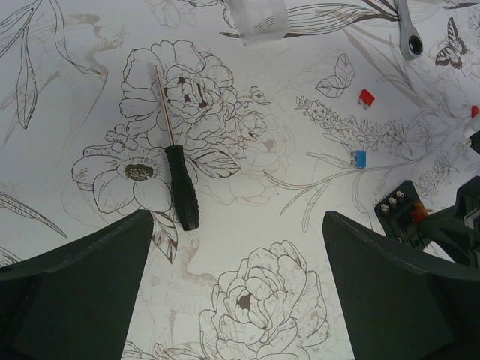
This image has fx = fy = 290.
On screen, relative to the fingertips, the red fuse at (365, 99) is higher.
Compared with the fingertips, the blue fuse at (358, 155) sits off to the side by 144 mm right.
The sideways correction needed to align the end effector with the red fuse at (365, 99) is 157 mm right.
